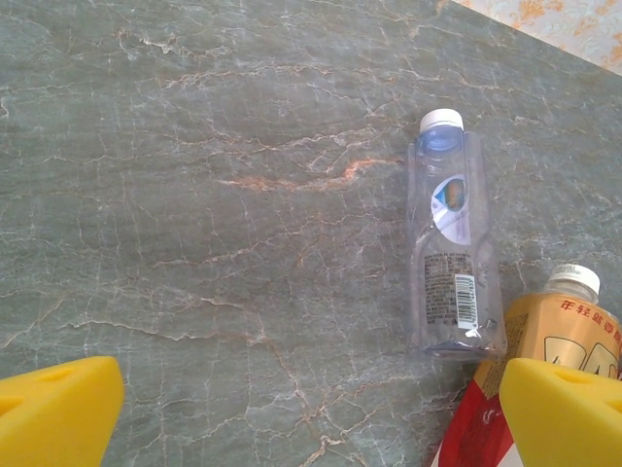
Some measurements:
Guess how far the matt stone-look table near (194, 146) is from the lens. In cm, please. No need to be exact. Its depth is about 25 cm.
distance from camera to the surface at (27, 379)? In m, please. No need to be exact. The depth is 0.08 m.
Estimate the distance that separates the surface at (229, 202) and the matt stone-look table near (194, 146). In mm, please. 46 mm
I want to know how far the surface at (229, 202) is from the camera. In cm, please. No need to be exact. Roughly 25 cm from the viewpoint.
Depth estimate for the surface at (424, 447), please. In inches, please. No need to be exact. Its depth is about 9 in.
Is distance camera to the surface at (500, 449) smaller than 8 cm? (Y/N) N
